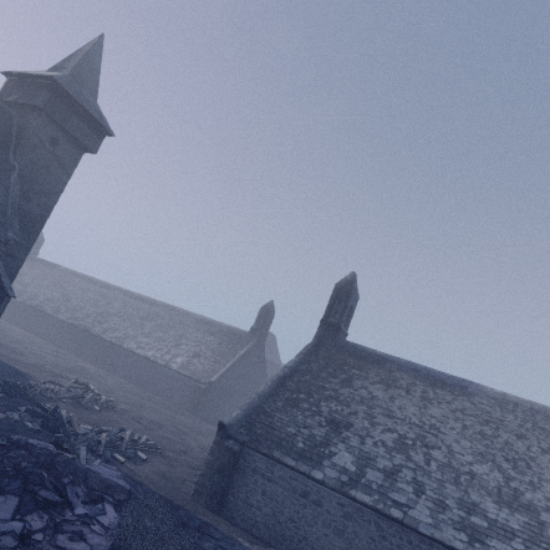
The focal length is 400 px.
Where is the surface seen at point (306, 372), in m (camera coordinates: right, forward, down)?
(1.66, 20.03, 5.08)

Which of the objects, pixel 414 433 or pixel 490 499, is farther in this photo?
pixel 414 433

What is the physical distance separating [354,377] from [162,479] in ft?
32.7

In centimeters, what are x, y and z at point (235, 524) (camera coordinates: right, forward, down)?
(-150, 1492, 974)

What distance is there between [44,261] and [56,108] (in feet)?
149

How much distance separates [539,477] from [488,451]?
1865mm

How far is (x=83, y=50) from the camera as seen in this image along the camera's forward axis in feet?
78.0

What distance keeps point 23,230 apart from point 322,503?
20.0 meters

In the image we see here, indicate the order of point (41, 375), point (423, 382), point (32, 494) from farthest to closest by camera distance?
point (41, 375) → point (423, 382) → point (32, 494)

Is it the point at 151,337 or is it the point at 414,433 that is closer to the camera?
the point at 414,433

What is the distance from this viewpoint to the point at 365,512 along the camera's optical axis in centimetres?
1354

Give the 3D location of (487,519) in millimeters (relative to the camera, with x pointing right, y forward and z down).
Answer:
(7299, 12922, 8438)

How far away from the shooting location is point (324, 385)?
19164 millimetres

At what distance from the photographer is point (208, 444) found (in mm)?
26042

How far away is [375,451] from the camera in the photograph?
1555 cm

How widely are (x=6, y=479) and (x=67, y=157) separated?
17.6m

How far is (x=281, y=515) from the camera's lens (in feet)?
47.6

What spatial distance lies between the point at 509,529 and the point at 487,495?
4.11ft

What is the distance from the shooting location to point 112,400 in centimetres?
2789

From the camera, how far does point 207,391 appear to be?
3511 cm

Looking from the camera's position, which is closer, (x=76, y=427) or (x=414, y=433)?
(x=414, y=433)

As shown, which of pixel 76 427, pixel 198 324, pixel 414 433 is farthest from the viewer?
pixel 198 324

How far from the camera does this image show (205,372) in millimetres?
37085
